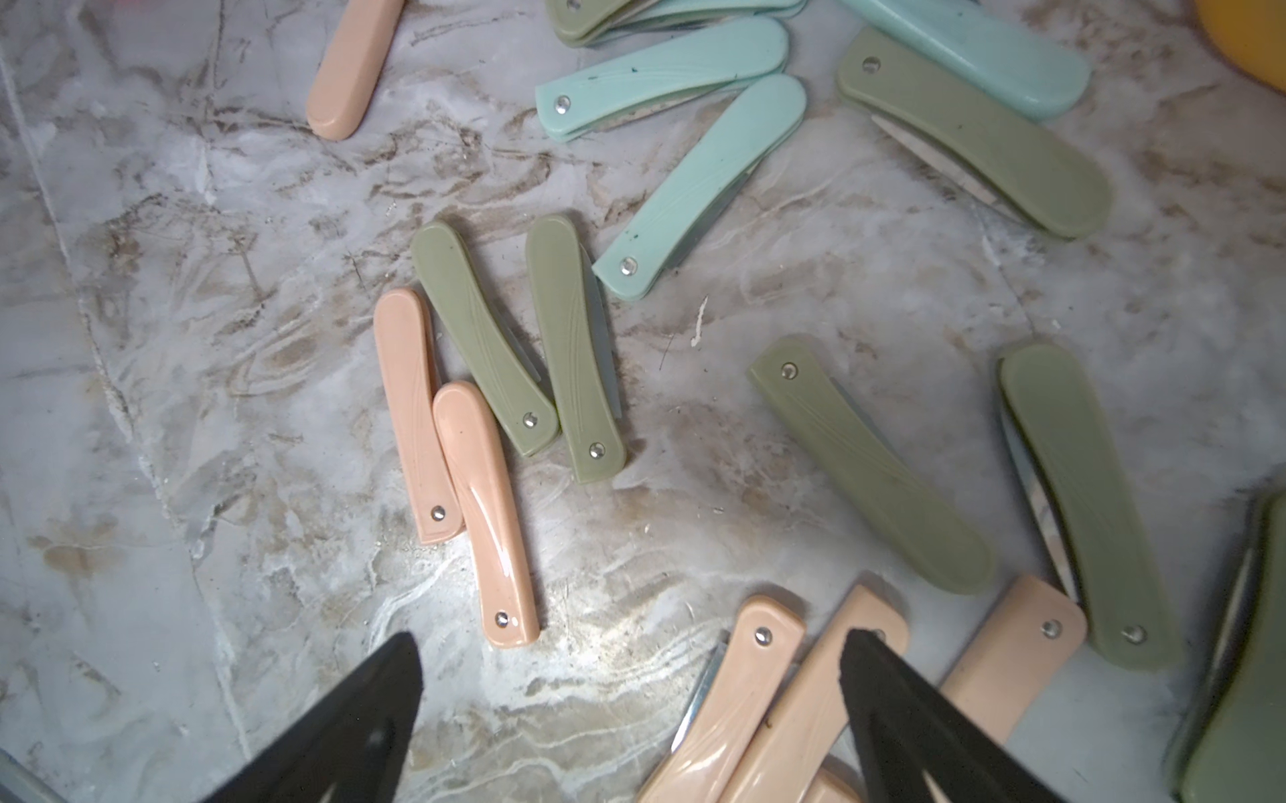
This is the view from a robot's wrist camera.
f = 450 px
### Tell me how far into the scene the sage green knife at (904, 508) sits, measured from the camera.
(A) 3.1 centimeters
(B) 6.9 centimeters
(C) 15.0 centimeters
(C)

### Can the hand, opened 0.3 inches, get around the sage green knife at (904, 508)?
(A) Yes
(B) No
(B)

